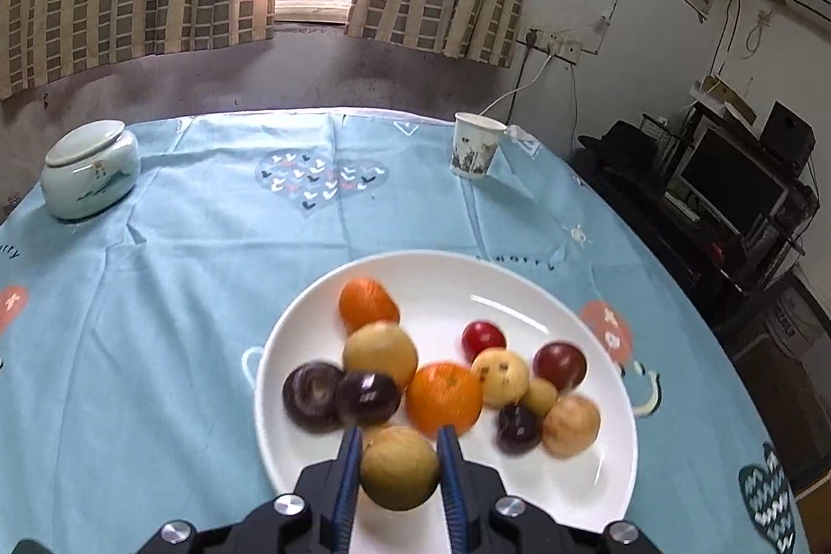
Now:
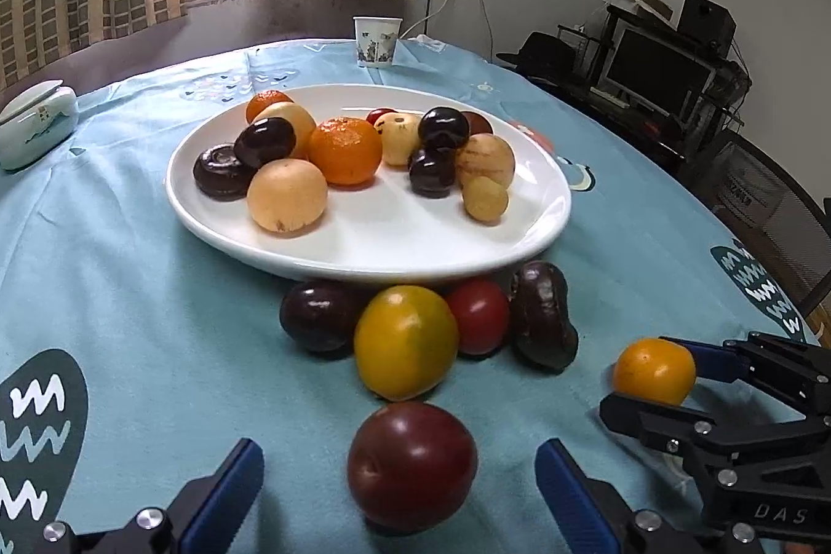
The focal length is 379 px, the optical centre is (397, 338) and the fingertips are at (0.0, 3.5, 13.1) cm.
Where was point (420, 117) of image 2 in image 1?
[524, 365]
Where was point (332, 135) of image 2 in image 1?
[435, 390]
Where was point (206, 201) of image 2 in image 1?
[296, 436]
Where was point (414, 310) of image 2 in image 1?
out of view
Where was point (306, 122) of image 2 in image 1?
[409, 360]
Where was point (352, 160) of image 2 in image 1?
[451, 424]
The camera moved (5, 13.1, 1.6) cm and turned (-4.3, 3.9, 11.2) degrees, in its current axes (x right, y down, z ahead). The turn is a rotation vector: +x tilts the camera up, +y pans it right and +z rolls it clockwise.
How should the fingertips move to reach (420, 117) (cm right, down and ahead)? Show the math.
Match in image 1: (524, 365)
Lens distortion: too large to triangulate
Depth by eye ≈ 22.5 cm
Right of the camera ≈ 1.5 cm
Down from the camera ≈ -14.9 cm
From the fingertips = (right, down, depth) − fingertips = (1.5, -14.9, 22.5) − (0.0, 3.5, 13.1) = (1.5, -18.4, 9.4) cm
Would the fingertips close on that exact spot? no
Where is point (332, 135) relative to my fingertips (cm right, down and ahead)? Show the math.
Match in image 1: (435, 390)
Lens distortion: too large to triangulate
Depth by eye ≈ 19.7 cm
Right of the camera ≈ -3.8 cm
Down from the camera ≈ -11.9 cm
From the fingertips = (right, down, depth) − fingertips = (-3.8, -11.9, 19.7) − (0.0, 3.5, 13.1) = (-3.8, -15.4, 6.6) cm
Would the fingertips close on that exact spot? no
